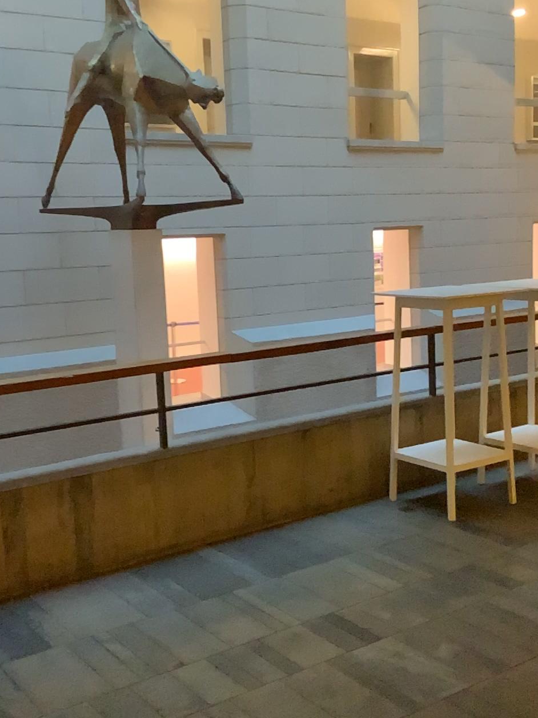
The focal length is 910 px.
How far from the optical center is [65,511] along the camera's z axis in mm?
4164

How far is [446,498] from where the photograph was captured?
184 inches

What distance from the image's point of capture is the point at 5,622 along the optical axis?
12.2ft

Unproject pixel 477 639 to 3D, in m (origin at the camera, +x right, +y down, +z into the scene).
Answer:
(0.77, 1.04, 3.35)

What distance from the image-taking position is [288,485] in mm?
4872

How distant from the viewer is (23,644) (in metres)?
3.49

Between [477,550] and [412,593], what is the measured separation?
590 mm

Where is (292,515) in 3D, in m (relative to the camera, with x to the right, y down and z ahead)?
(0.13, 0.85, 4.90)

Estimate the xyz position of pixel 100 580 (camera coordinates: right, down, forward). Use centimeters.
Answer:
(-77, 101, 420)

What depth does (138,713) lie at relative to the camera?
2.97 m

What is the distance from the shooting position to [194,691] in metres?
3.08

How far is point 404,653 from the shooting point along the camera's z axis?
328 centimetres

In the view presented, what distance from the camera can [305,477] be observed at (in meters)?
4.93
